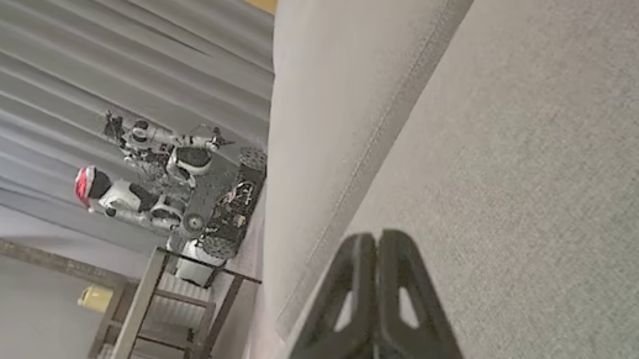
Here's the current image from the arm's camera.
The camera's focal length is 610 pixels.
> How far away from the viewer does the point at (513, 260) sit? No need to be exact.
24 centimeters
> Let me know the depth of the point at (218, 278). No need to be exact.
392 centimeters
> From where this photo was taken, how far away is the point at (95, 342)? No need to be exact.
324 centimeters
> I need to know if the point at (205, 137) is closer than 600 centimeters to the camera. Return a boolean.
true
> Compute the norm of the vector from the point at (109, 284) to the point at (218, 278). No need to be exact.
66 centimeters
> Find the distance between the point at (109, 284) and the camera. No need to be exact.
357 centimeters
